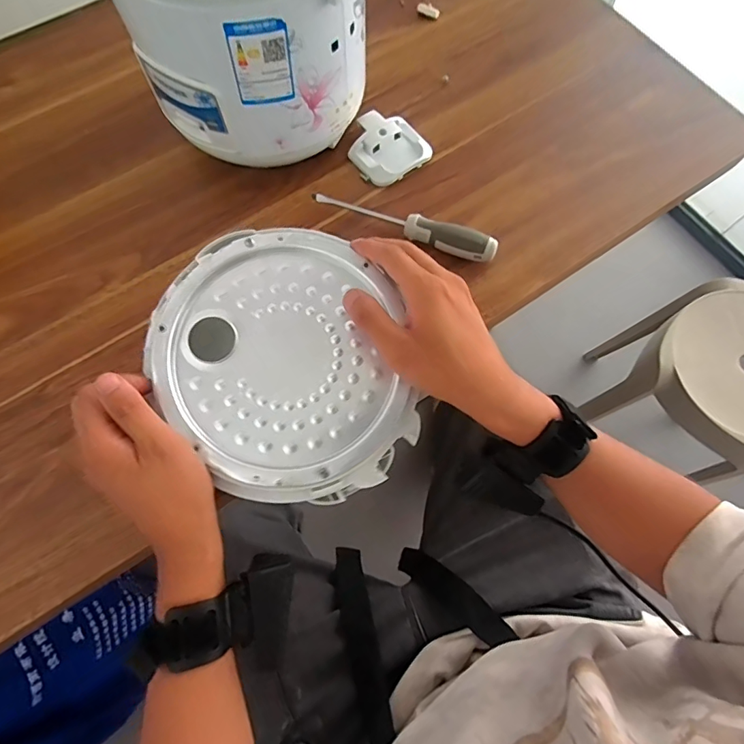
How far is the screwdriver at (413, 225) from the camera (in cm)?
44.4
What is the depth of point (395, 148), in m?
0.472
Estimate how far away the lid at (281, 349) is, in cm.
33.9
